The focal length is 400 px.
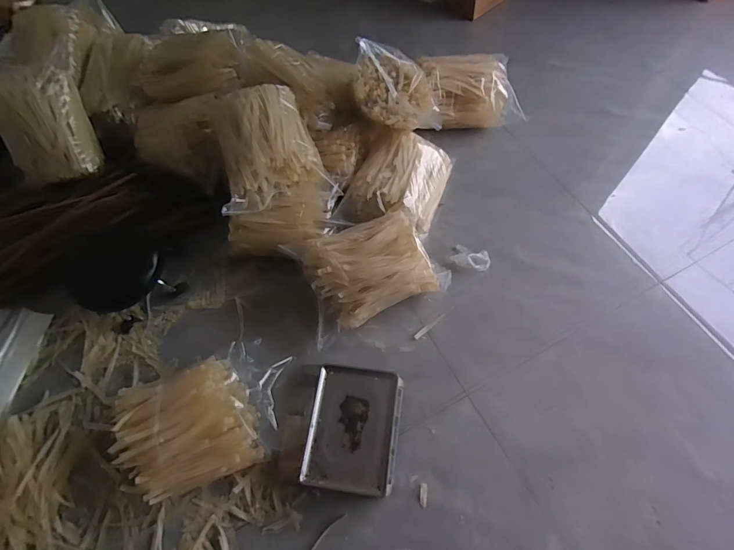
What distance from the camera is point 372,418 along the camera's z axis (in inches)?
45.83

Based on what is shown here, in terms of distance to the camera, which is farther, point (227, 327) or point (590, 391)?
point (227, 327)

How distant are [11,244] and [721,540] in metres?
2.535

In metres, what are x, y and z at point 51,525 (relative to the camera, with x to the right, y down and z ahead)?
(-0.910, 0.724, 1.145)

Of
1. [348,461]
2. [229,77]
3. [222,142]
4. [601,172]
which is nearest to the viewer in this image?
[348,461]

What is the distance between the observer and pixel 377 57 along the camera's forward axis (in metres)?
1.364

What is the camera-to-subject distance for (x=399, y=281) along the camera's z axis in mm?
1307

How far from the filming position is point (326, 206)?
1.440 metres

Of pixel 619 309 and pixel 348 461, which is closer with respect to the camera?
pixel 348 461

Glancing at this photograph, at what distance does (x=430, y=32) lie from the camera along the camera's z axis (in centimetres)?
222.5

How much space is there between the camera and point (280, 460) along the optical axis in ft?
3.881

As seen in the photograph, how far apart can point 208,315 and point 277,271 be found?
0.296 m

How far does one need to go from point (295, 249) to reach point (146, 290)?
1.943ft

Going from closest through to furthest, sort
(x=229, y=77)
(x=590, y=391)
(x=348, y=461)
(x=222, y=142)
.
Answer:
(x=348, y=461), (x=590, y=391), (x=222, y=142), (x=229, y=77)

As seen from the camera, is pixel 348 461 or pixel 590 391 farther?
pixel 590 391

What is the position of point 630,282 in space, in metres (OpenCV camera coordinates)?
(0.949, 0.026, 1.428)

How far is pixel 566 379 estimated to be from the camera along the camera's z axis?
4.161 feet

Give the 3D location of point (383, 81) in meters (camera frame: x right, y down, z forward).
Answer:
(0.060, -0.698, 1.431)

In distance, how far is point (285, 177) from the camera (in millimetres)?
1391

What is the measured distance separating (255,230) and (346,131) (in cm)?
52.3

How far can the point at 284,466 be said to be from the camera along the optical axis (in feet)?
3.864

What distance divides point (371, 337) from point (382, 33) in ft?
6.294

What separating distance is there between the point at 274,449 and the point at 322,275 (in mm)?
543
